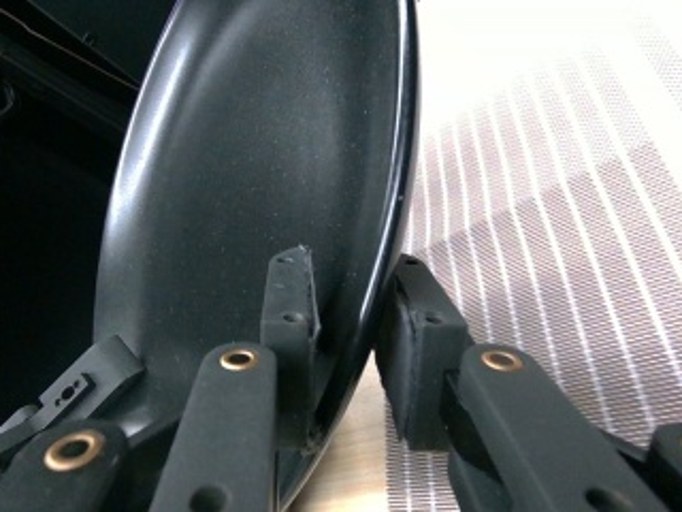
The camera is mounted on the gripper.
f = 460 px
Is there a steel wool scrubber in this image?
Nope.

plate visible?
Yep.

